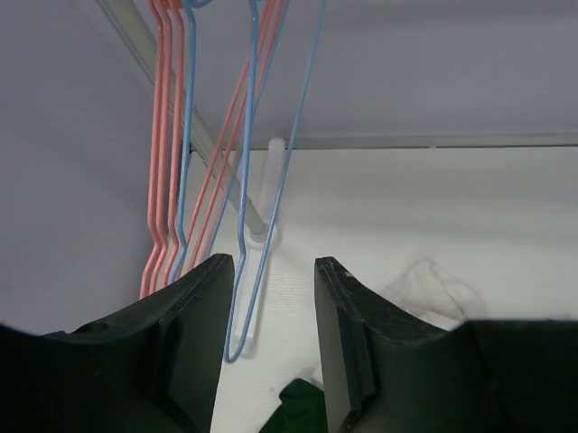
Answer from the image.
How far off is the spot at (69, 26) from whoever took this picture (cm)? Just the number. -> 46.0
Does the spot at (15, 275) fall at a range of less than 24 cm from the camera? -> Nope.
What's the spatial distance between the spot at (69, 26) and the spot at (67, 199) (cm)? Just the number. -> 22.9
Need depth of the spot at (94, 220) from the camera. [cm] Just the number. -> 51.5
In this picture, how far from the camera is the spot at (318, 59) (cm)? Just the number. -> 51.0
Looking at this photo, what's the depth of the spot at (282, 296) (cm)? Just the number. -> 56.3
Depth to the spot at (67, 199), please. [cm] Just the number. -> 46.6
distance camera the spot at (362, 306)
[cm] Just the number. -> 8.8
